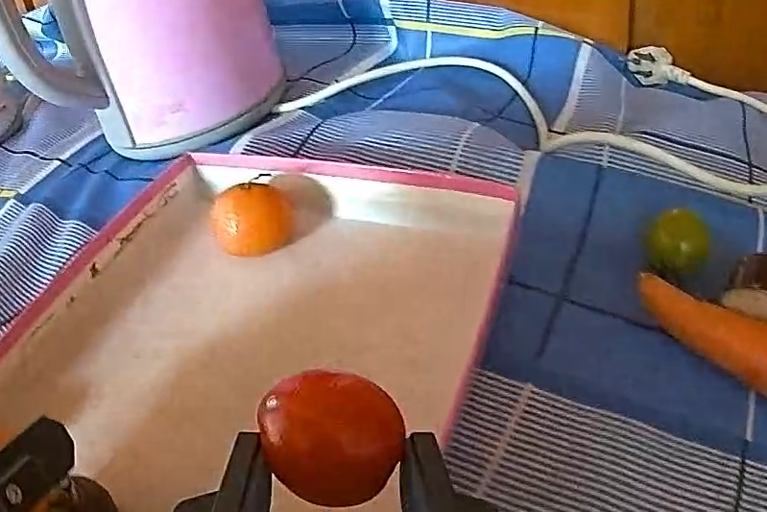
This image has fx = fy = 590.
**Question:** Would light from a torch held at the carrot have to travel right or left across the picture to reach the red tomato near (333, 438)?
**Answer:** left

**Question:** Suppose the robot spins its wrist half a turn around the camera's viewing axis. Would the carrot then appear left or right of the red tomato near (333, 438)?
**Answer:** left

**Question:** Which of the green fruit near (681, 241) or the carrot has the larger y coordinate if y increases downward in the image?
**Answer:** the carrot

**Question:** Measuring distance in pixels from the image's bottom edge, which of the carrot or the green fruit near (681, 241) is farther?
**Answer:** the green fruit

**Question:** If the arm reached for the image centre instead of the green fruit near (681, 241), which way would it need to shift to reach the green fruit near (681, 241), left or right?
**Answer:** right

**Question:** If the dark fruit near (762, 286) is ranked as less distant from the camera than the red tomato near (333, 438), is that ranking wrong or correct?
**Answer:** wrong

